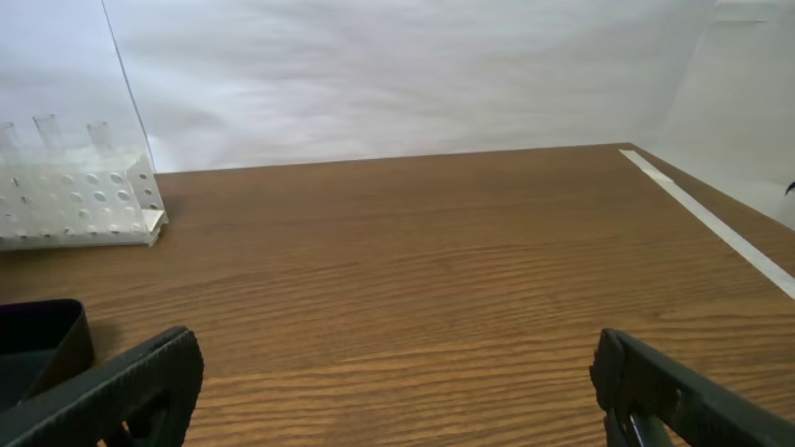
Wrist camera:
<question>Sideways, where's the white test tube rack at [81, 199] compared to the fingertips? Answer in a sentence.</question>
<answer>The left/right displacement of the white test tube rack relative to the tool tip is 33.3 cm left.</answer>
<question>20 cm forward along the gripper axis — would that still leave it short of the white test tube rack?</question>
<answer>Yes.</answer>
